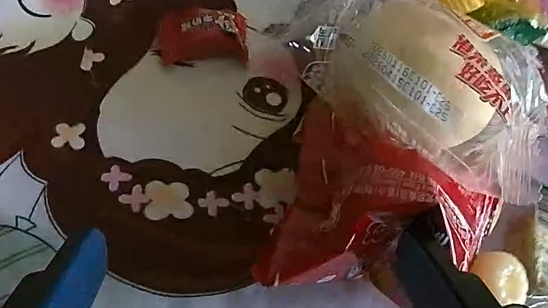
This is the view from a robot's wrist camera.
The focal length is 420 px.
Q: If the red triangular packet @ [362, 195] and the small red candy @ [203, 37] were slid sideways until both sat on one line of sight from the camera, which would be hidden behind the other, the small red candy @ [203, 37] or the red triangular packet @ [362, 195]?
[A] the red triangular packet
[B] the small red candy
A: B
Q: Which side edge of the image is the red triangular packet @ [362, 195] not close to, right or left?
[A] right
[B] left
A: B
Q: To line the red triangular packet @ [362, 195] up vertically with the small red candy @ [203, 37] in the picture, must the red triangular packet @ [362, 195] slide to the right?
[A] yes
[B] no
A: B
